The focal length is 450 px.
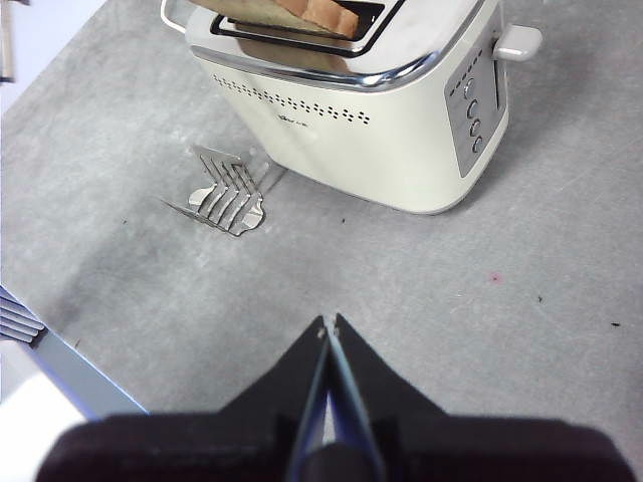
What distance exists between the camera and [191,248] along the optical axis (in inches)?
20.51

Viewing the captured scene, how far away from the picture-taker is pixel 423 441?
2.14 inches

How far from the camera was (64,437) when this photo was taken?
5.5 centimetres

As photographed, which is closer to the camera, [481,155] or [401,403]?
[401,403]

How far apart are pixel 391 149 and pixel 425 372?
0.179 meters

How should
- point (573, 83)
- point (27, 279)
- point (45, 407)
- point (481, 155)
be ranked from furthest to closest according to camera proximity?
point (27, 279), point (45, 407), point (573, 83), point (481, 155)

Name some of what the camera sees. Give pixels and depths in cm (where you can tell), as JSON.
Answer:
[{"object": "slice", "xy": [301, 11]}, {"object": "rack", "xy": [230, 191], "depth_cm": 54.1}, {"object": "toaster", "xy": [402, 119], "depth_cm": 30.9}, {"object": "lever", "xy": [516, 39], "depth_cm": 31.7}]

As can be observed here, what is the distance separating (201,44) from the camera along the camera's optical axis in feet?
1.223

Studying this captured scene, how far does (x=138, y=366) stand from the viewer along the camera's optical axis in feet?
1.542

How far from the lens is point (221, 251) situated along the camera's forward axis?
50.3 centimetres

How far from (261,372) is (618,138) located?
38.1 centimetres

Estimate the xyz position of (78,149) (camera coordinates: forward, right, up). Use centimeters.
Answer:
(69.9, -38.4, 13.9)

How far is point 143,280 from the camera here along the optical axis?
0.523 m

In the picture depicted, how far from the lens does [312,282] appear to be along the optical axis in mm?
442

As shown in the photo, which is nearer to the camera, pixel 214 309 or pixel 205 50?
pixel 205 50

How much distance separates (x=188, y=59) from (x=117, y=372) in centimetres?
48.1

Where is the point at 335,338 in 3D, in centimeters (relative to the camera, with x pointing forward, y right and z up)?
(11.1, 0.1, -2.5)

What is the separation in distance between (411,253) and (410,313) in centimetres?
5.8
